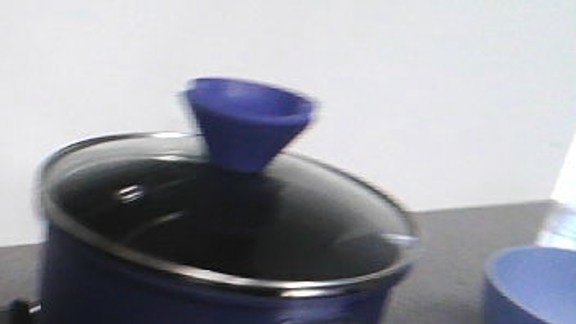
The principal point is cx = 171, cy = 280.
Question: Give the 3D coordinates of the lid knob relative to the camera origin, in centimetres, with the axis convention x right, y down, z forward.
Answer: 2.9, -6.1, 31.0

